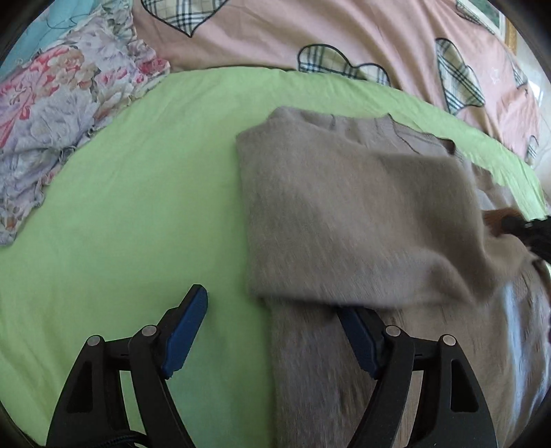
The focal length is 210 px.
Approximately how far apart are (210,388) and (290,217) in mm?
107

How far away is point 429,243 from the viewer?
12.1cm

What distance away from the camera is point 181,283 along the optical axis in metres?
0.12

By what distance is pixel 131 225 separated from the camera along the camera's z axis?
5.68 inches

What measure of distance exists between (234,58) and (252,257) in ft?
1.24

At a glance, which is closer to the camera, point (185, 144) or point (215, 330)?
point (215, 330)

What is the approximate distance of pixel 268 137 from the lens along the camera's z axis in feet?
0.53

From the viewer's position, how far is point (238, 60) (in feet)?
0.97

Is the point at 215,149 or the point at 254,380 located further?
the point at 215,149

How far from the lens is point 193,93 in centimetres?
25.2

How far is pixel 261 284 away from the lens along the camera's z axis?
110 millimetres

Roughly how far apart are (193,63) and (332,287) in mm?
443

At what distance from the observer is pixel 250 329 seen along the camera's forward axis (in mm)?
111

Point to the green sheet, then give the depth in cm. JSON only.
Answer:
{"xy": [137, 206], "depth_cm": 15.5}

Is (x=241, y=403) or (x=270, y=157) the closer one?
(x=241, y=403)

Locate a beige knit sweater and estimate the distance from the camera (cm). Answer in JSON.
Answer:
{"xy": [344, 206], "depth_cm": 12.2}

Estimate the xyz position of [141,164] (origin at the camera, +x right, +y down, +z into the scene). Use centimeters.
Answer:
(-13.5, -6.8, 18.3)

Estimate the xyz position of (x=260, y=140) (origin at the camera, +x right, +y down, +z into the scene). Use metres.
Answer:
(-0.009, -0.076, 0.167)

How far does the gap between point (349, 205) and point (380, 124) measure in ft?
0.61
